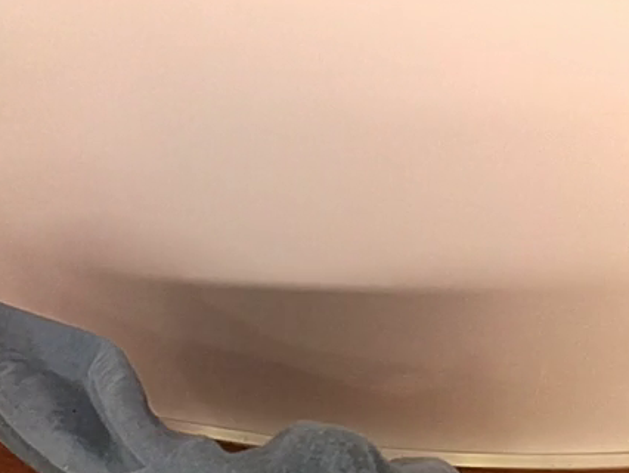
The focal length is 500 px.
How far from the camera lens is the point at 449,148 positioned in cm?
41.5

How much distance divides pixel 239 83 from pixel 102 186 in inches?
8.71

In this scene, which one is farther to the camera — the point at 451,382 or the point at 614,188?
the point at 451,382

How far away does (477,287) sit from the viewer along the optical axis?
1.551 ft

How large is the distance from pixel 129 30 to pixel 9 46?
182mm

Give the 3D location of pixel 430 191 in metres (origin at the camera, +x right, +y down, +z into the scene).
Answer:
(0.103, -0.041, 0.439)

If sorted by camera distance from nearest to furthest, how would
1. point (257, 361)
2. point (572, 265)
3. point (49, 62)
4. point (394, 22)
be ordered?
point (394, 22), point (572, 265), point (49, 62), point (257, 361)

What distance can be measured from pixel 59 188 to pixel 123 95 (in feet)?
0.558

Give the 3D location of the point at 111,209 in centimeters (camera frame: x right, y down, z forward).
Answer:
(-23.8, -3.4, 55.6)

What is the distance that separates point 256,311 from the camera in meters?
0.568

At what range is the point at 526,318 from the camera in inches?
18.65

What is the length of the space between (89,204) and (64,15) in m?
0.225

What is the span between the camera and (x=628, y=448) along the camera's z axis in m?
0.520

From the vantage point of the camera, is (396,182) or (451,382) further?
(451,382)

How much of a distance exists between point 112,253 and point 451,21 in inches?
18.31

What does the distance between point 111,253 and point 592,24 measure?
1.869 ft

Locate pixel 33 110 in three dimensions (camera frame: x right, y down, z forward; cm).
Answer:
(-33.2, -15.2, 51.8)

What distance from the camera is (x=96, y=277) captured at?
62.2 cm

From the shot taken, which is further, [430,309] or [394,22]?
[430,309]

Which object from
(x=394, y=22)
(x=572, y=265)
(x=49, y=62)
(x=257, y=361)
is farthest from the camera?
(x=257, y=361)

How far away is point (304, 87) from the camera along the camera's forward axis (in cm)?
42.5

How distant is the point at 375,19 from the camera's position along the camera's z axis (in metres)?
0.378

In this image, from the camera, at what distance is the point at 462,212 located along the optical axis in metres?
0.440
